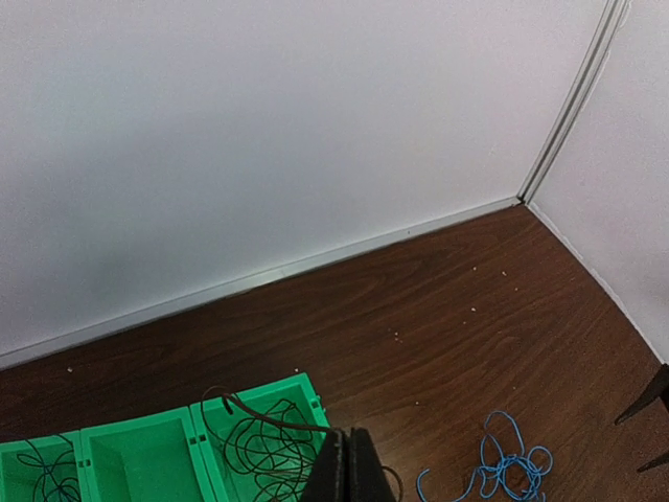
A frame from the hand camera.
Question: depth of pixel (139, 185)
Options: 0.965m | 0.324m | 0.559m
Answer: 0.324m

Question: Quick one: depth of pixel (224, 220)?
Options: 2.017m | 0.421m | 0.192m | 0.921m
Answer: 0.421m

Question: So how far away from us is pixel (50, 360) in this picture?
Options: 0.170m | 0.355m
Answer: 0.355m

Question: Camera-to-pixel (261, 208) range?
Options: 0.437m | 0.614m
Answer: 0.437m

